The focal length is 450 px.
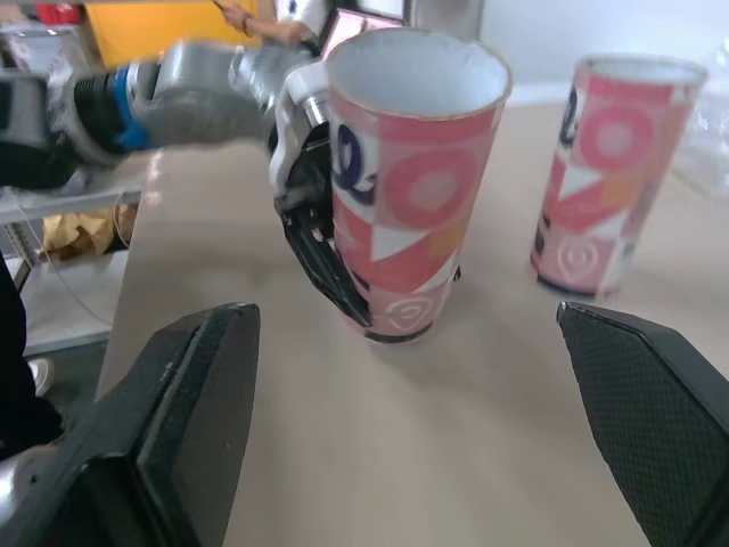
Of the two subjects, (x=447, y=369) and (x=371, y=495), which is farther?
(x=447, y=369)

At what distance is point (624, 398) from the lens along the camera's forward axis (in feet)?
0.255

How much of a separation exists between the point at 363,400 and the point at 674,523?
183 mm

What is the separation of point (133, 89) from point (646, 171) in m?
0.316

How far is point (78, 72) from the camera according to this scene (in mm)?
302

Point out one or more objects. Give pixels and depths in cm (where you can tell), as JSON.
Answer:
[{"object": "held tube", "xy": [415, 193], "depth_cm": 17.9}, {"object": "person", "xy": [285, 13]}]

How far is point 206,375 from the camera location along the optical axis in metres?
0.066

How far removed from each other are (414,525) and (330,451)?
51 mm

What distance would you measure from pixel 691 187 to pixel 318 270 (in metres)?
0.420

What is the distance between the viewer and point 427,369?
256 mm

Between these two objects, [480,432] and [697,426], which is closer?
[697,426]

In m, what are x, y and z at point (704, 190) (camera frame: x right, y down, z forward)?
(0.330, -0.082, 0.434)

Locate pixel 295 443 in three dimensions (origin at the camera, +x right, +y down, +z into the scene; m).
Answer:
(-0.035, 0.083, 0.218)

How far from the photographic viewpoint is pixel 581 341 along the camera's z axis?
9.3 cm

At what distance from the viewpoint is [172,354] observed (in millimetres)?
68

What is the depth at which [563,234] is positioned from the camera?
0.953ft

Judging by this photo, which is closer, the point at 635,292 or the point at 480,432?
the point at 480,432

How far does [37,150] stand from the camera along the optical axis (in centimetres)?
29.0
